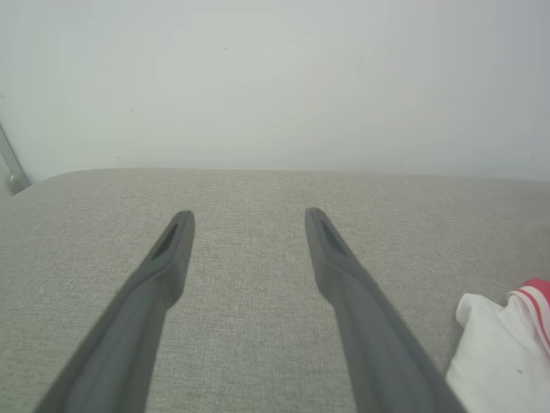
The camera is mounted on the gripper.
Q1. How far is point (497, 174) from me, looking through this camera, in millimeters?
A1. 620 mm.

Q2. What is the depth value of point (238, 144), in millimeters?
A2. 607 mm.

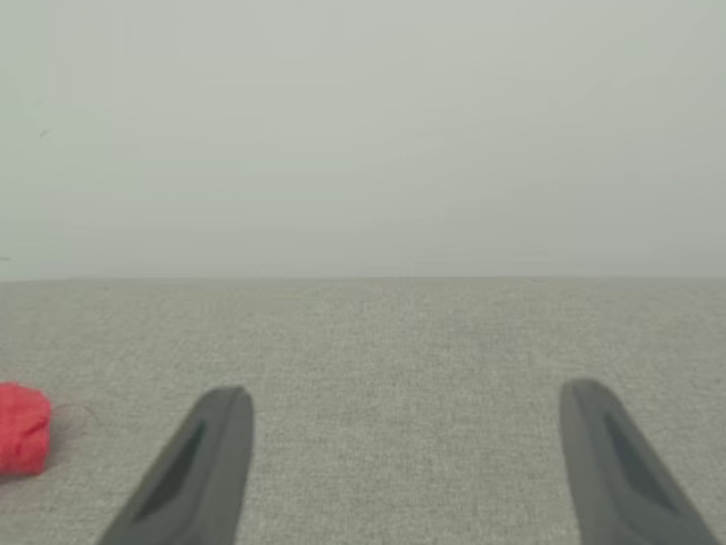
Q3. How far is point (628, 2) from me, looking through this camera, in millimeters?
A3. 584 mm.

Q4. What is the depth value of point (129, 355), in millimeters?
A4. 402 mm.

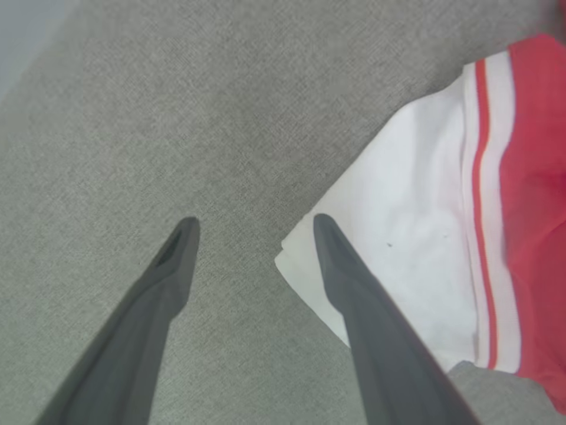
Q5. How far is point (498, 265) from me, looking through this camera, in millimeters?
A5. 145 mm.

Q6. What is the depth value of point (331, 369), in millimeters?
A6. 167 mm.

